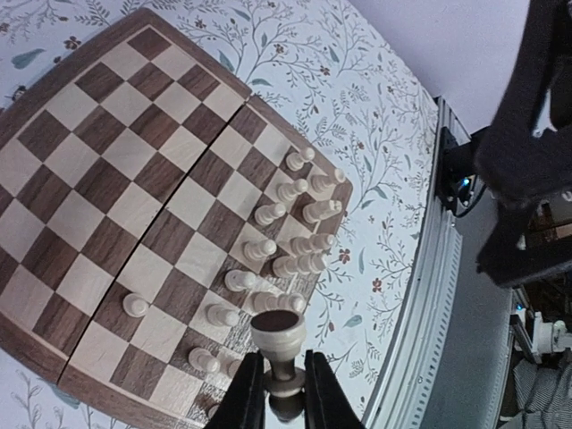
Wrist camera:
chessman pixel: <280, 334>
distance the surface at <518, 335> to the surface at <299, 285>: 0.801 m
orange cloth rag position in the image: No orange cloth rag in this image
